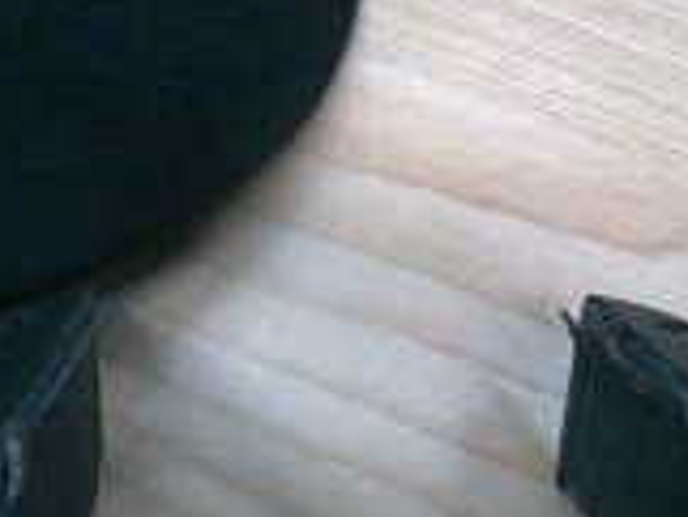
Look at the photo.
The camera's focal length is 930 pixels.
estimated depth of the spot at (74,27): 4.1 in
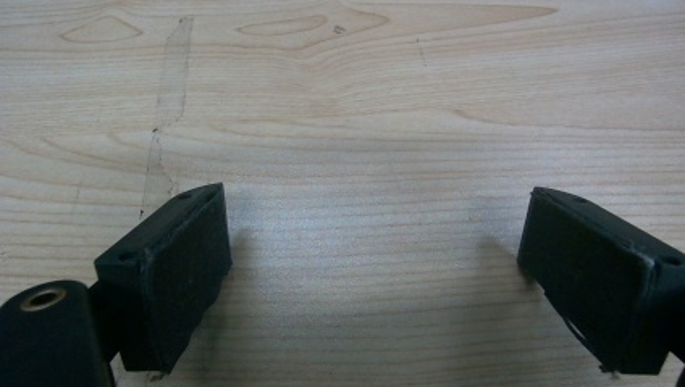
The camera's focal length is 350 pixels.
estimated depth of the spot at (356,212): 5.2 in
